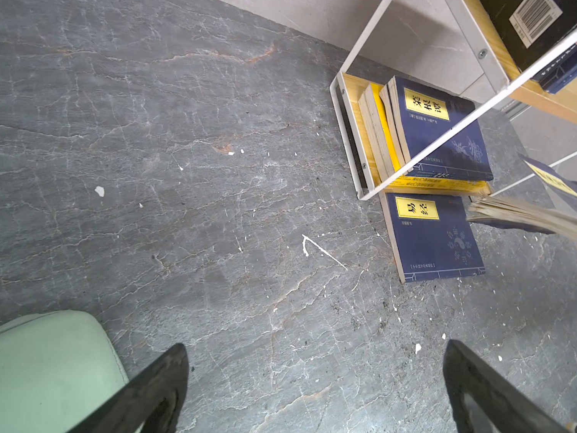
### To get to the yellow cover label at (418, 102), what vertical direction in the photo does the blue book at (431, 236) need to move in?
Up

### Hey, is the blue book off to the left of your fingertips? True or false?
False

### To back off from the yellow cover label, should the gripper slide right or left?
Left

